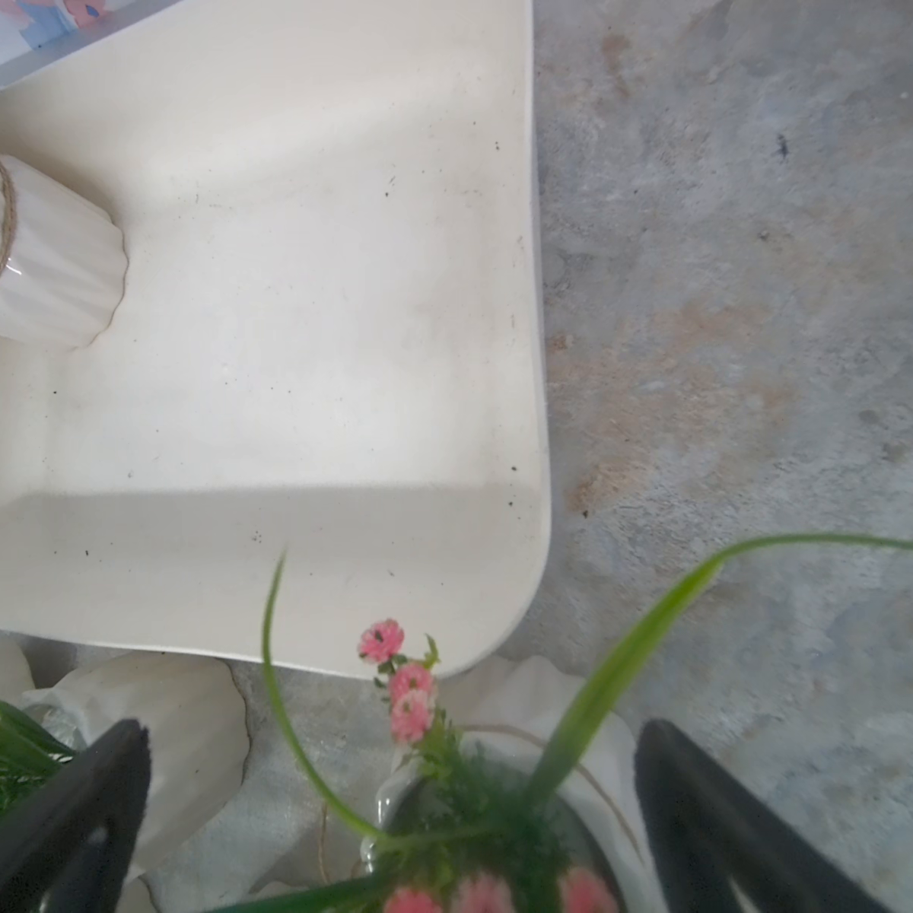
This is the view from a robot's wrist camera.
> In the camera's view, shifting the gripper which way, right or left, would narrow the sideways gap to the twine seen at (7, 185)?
left
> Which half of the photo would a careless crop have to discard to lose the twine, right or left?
left
